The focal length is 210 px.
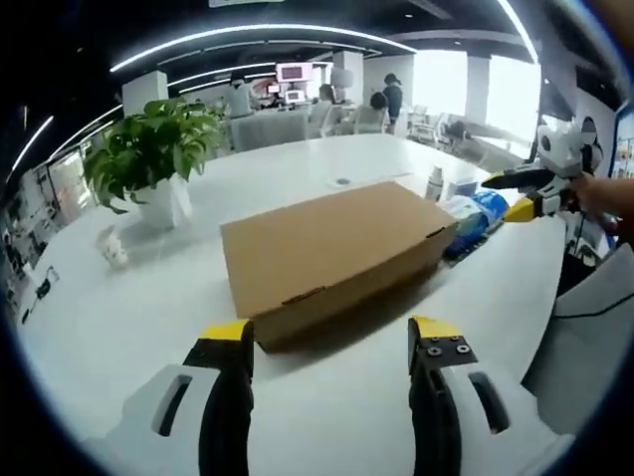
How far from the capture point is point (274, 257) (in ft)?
0.715

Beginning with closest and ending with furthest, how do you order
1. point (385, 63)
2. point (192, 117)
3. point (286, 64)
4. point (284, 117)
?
point (192, 117)
point (284, 117)
point (286, 64)
point (385, 63)

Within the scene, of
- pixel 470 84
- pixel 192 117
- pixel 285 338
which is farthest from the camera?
pixel 470 84

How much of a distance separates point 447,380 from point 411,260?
0.192 m

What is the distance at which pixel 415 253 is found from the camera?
0.230 meters

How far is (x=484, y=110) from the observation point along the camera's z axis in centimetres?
292.3

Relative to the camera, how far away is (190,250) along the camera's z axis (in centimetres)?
36.7

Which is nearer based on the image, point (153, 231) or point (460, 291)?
point (460, 291)

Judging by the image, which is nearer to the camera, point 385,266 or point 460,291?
point 385,266

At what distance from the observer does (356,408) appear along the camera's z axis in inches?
6.34

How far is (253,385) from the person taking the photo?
0.601ft

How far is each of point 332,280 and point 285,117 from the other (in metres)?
1.072

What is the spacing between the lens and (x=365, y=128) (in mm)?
2596

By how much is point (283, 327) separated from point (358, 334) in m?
0.097

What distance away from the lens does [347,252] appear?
218 millimetres

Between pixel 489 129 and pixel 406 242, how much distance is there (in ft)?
16.542

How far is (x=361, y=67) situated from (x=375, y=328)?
277.01 inches

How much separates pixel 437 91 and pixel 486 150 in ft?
11.641

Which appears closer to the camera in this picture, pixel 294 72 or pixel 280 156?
pixel 280 156

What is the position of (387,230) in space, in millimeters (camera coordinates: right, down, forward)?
(85, -9, 244)

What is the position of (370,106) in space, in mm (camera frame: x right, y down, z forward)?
(713, -1777, 2384)

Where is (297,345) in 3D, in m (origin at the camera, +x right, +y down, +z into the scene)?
(-0.024, 0.126, 0.226)

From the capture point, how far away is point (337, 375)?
194 millimetres
